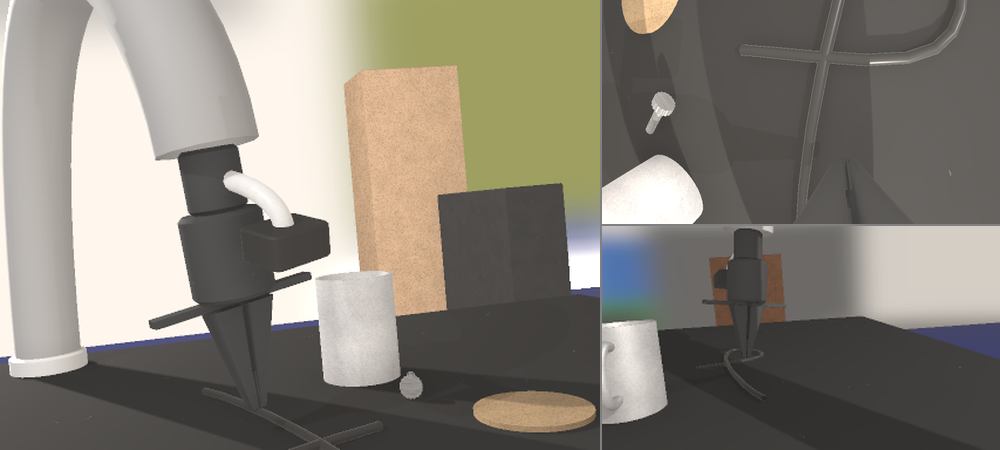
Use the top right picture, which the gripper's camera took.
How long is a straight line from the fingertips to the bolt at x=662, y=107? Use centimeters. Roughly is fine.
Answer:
14
